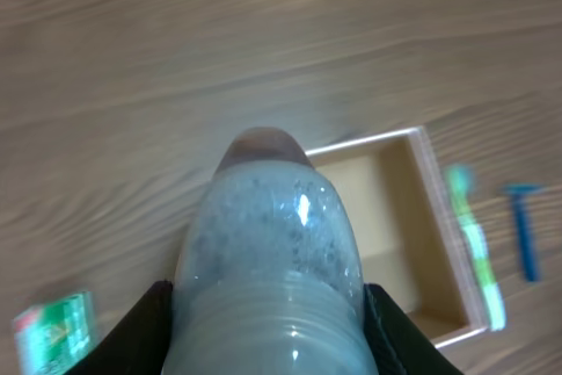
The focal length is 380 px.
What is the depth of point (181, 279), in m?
0.09
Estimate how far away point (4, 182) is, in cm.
38.8
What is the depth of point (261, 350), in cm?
6.6
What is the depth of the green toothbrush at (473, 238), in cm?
43.1
